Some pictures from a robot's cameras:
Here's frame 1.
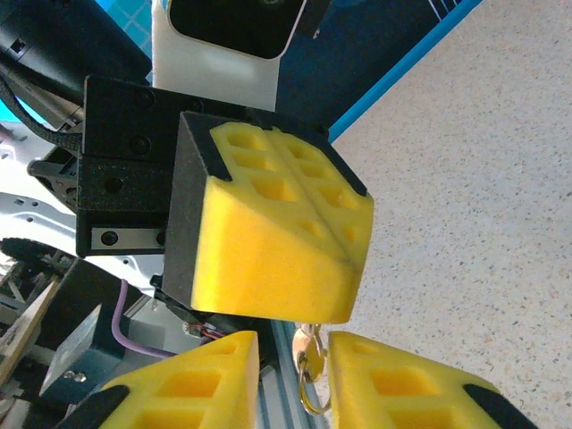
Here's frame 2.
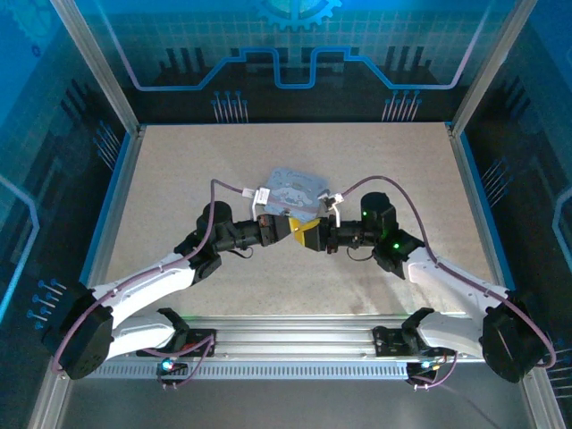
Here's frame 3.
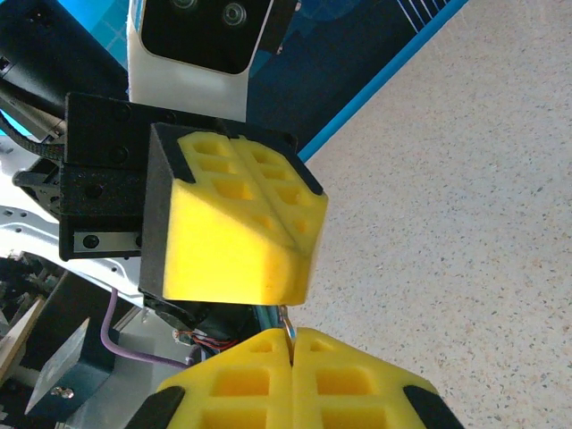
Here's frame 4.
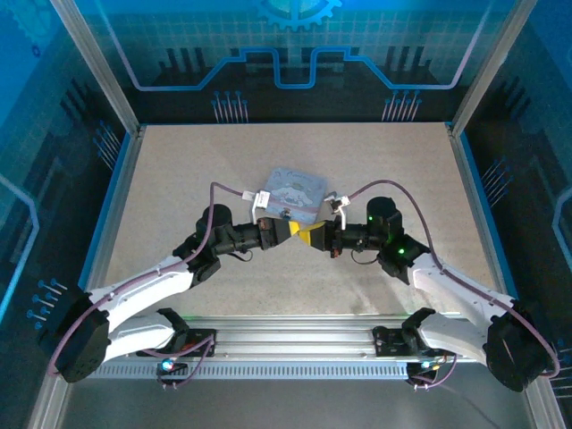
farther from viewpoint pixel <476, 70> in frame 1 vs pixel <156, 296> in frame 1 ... pixel <476, 70> in frame 1
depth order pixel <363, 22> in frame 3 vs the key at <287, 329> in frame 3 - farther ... pixel <363, 22> in frame 3
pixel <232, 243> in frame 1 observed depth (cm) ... 7.8
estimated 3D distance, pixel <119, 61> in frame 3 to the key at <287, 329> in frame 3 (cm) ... 61.8
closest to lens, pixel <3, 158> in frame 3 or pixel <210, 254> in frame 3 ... pixel <210, 254> in frame 3
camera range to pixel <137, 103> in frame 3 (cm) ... 14.0
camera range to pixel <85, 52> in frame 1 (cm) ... 16.0
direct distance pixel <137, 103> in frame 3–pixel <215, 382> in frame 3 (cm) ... 11.6
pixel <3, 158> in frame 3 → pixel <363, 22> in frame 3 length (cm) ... 63.8
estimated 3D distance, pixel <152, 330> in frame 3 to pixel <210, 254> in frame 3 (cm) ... 68.8
